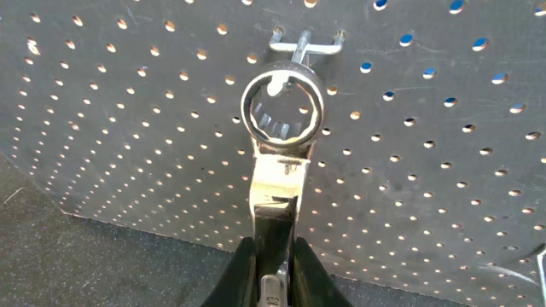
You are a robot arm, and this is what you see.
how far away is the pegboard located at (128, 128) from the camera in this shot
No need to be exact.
8 inches.
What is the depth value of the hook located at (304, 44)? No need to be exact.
5 inches.
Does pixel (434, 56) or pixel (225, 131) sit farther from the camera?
Pixel (225, 131).
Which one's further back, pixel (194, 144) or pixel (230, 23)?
Pixel (194, 144).
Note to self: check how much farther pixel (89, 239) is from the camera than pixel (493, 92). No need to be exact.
8 inches.
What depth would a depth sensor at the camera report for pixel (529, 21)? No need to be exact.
4 inches.
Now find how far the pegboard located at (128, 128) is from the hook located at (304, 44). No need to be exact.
5 inches.
